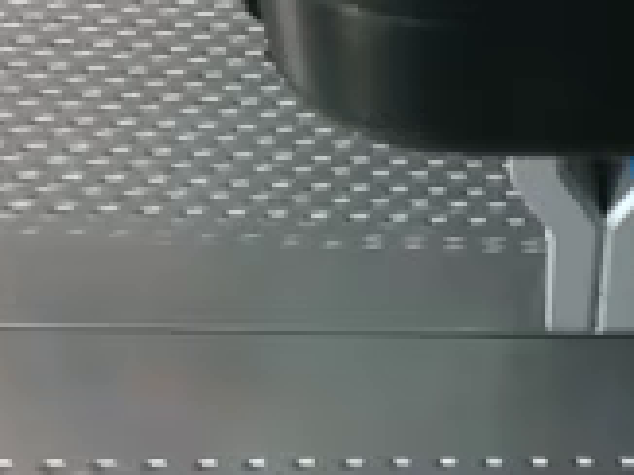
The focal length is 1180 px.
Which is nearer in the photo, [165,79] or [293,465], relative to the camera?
[293,465]

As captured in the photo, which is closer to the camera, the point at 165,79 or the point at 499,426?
the point at 499,426

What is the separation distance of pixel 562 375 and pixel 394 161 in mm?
155

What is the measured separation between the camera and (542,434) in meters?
0.51

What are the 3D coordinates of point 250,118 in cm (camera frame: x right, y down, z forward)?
(-3.4, -6.3, 64.0)

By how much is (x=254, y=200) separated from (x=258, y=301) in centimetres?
6.4

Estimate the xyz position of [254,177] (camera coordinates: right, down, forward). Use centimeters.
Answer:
(-3.1, -3.1, 61.2)

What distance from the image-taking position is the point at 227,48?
67.6 centimetres

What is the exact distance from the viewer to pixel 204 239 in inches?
23.00

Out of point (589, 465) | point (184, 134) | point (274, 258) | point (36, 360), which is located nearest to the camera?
point (589, 465)

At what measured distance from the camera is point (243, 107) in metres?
0.65

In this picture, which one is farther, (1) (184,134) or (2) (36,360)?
(1) (184,134)

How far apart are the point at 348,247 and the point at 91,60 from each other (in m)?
0.19

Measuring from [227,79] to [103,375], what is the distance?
198 millimetres

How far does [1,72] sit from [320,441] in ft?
0.93

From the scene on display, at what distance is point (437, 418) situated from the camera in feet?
1.70

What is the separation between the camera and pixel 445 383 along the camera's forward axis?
0.53 m

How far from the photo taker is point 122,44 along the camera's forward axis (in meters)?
0.68

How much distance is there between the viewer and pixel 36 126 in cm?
63.3

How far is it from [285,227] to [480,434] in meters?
0.15

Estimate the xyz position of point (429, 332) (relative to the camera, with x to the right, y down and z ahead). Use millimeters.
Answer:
(52, 44, 549)

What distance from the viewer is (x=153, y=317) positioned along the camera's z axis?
0.55m

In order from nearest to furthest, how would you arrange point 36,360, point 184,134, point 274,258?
point 36,360, point 274,258, point 184,134
